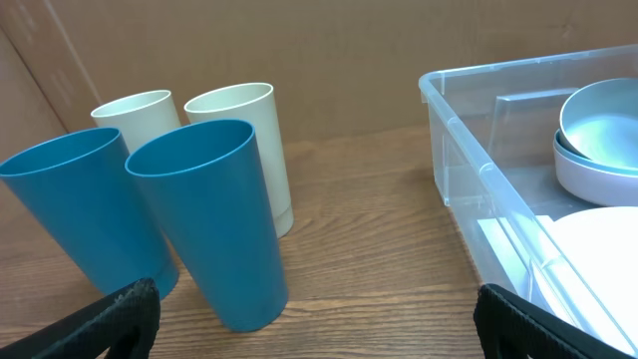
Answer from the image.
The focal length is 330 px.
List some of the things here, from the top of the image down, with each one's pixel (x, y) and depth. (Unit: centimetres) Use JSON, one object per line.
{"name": "white cup", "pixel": [254, 104], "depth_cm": 29.5}
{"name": "white cup", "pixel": [142, 118], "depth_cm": 35.2}
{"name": "light blue bowl", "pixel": [599, 121], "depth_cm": 36.0}
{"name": "clear plastic bin", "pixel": [492, 127], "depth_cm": 39.6}
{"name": "light blue bowl", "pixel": [559, 147], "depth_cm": 33.1}
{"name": "blue cup", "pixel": [204, 183], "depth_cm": 19.8}
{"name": "blue cup", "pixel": [78, 185], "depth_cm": 24.5}
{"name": "white plate", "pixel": [601, 244], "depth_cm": 26.6}

